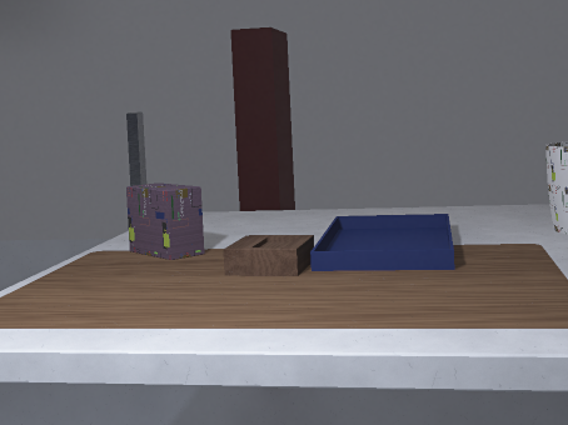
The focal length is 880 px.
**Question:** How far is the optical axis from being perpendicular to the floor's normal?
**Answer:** Approx. 8 degrees.

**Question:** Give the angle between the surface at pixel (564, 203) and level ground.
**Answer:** Approx. 85 degrees.

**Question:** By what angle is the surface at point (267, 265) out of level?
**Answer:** Approx. 90 degrees.

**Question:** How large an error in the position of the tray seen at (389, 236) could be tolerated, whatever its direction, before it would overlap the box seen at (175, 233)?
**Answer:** Approx. 16 cm.

